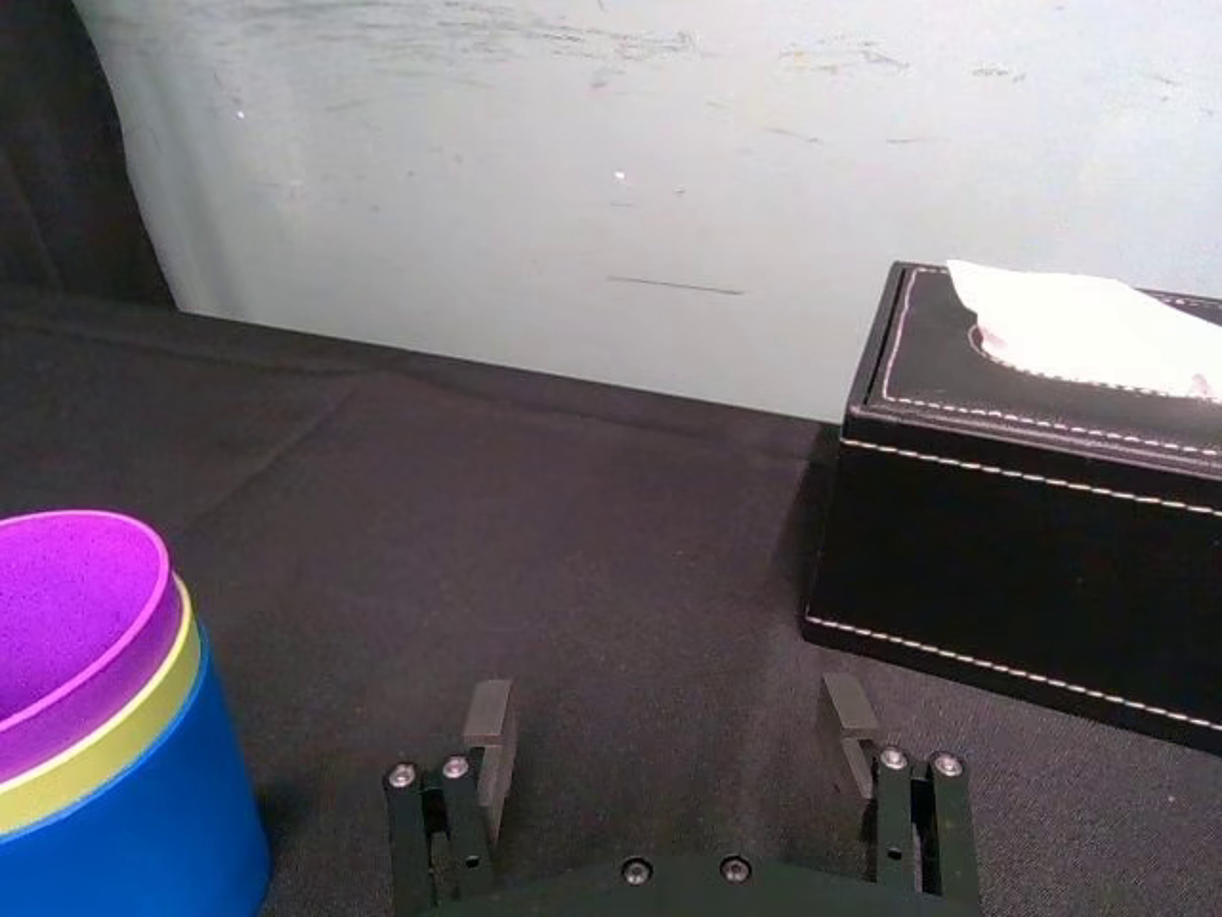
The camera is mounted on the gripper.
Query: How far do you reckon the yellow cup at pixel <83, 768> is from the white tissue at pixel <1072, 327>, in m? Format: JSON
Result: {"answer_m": 0.267}
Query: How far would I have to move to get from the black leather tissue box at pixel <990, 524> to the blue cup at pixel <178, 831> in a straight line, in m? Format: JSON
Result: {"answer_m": 0.213}
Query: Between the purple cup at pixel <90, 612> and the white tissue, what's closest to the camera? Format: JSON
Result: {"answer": "purple cup"}
